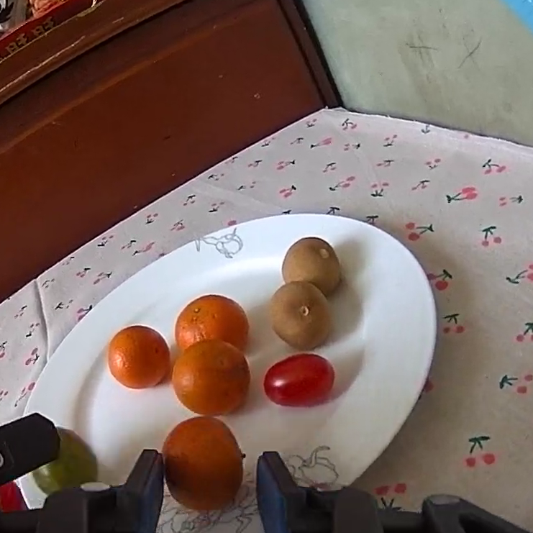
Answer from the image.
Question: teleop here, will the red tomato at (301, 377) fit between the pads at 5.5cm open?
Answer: yes

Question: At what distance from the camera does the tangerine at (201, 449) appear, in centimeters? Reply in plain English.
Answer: The camera is separated from the tangerine at (201, 449) by 13.9cm.

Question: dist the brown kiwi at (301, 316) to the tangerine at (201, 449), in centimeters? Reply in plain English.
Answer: A string stretched from the brown kiwi at (301, 316) to the tangerine at (201, 449) would measure 9.1cm.

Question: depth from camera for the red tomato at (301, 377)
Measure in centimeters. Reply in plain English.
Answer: The photo places the red tomato at (301, 377) at a depth of 19.2cm.

